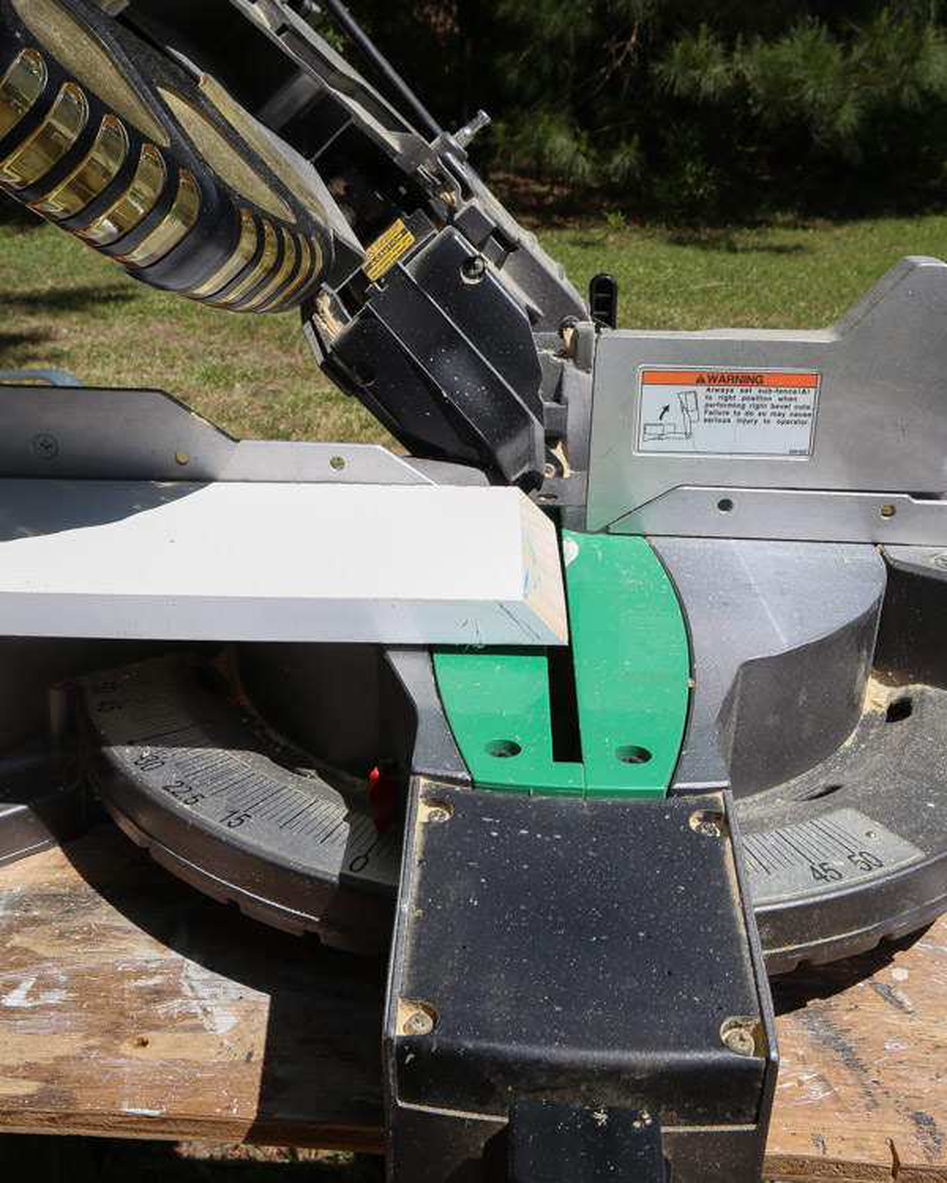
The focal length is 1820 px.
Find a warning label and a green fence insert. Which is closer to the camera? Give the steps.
Warning label: at (726, 412), depth ≈ 75.7 cm
Green fence insert: at (605, 683), depth ≈ 67.0 cm
Comparison: 67.0 < 75.7
Answer: green fence insert
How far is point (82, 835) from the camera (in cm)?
76.3
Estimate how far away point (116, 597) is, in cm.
66.1
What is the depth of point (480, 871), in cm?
58.5
